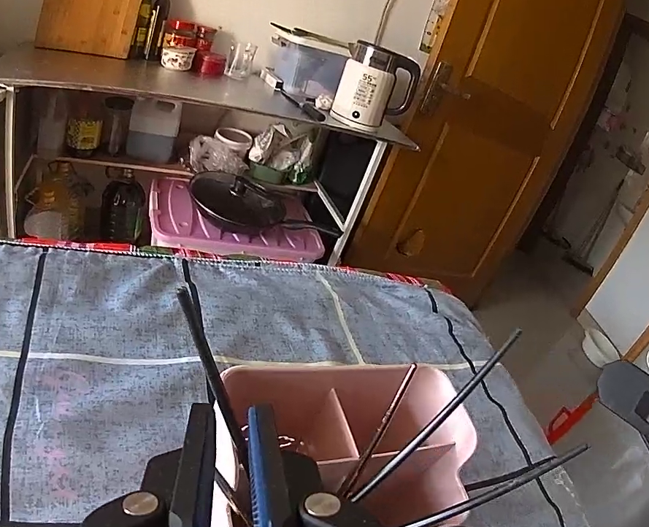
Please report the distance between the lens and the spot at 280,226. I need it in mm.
roughly 1425 mm

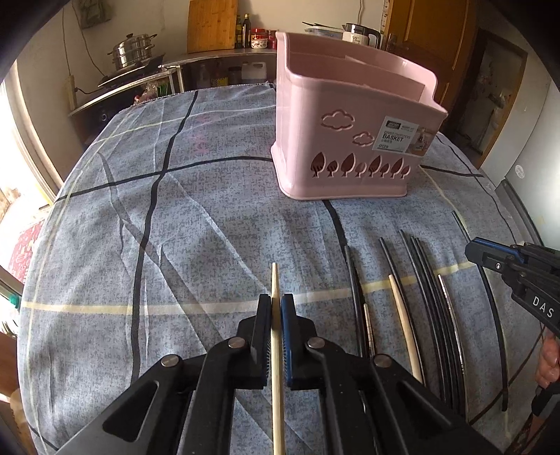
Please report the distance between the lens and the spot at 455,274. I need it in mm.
roughly 154 mm

